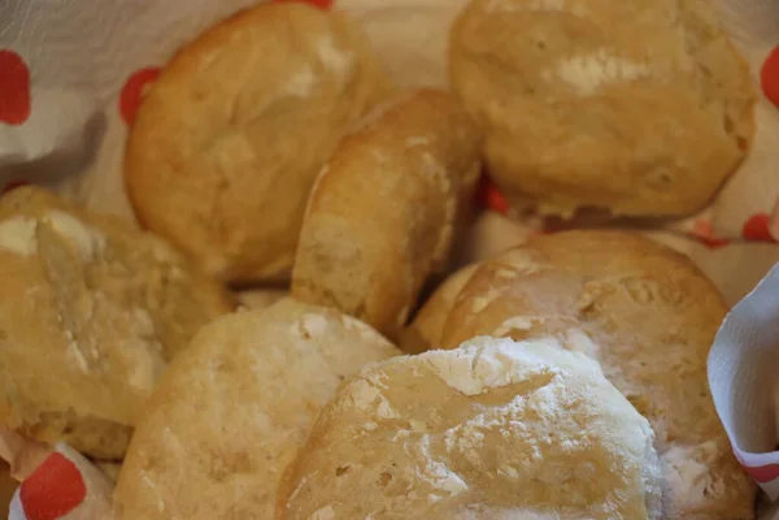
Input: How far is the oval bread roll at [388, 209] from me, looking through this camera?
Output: 0.374 metres
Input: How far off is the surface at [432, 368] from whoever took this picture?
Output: 0.312 metres
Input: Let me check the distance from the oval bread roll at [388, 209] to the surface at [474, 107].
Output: 0.064 metres
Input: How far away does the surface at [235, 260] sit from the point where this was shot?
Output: 0.424 metres
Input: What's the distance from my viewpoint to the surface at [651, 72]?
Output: 0.386 metres
